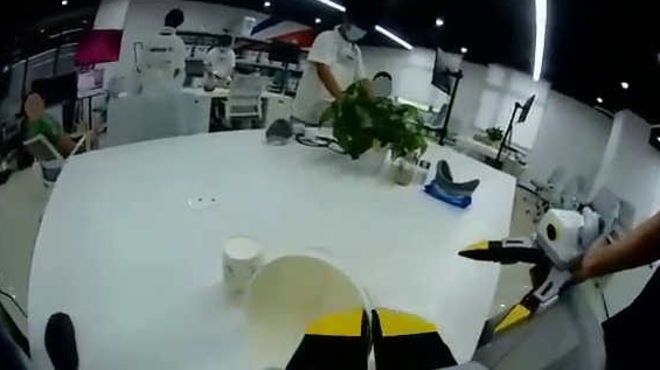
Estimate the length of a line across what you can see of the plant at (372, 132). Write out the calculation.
True span ≈ 21.2 cm
Endpoints: (364, 152), (388, 98)
Apparent span = √((388 - 364)² + (152 - 98)²) = 59 px
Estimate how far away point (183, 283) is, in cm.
28.2
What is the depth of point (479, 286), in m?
0.45
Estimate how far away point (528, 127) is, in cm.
448.8
